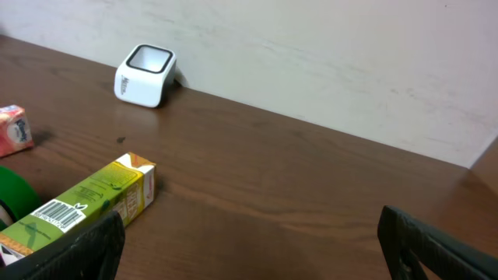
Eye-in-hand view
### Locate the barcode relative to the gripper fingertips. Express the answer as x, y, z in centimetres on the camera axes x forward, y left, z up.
(10.1, 14.8, -2.4)

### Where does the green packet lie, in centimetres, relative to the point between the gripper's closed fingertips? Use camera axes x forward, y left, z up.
(13.7, 11.8, -1.2)

